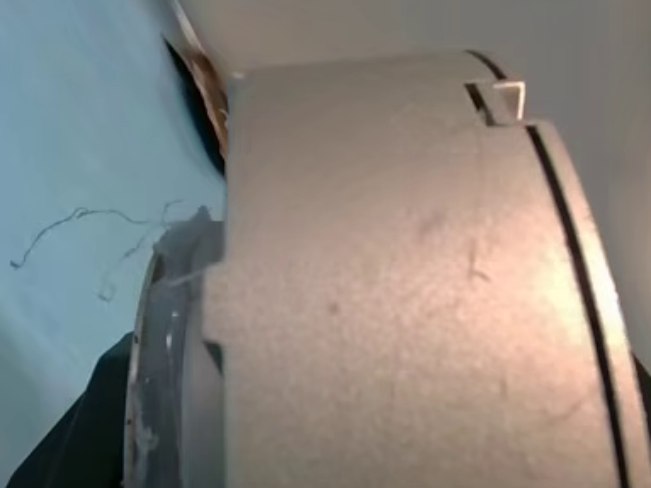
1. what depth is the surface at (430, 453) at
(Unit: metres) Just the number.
0.058
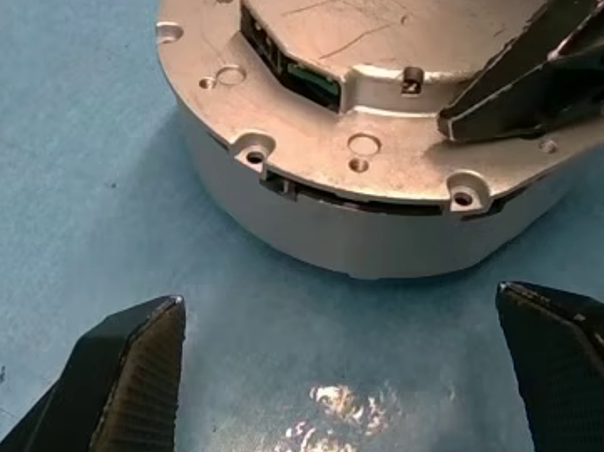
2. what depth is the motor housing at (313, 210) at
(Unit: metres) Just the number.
0.111
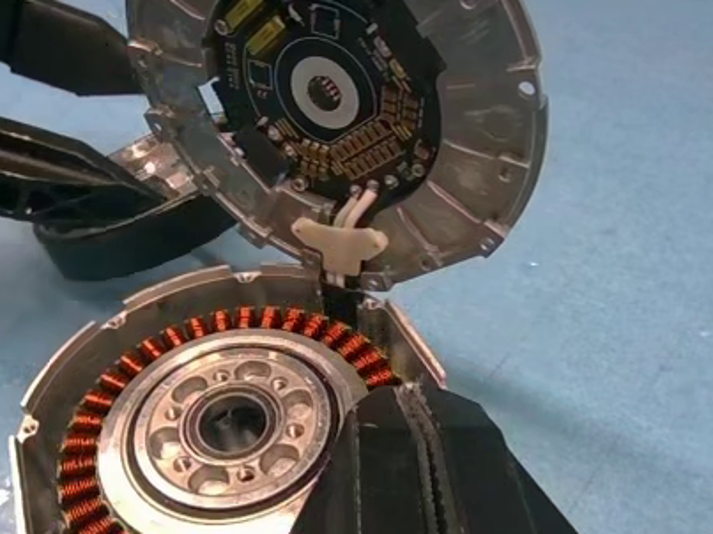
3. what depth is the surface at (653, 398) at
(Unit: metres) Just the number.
0.189
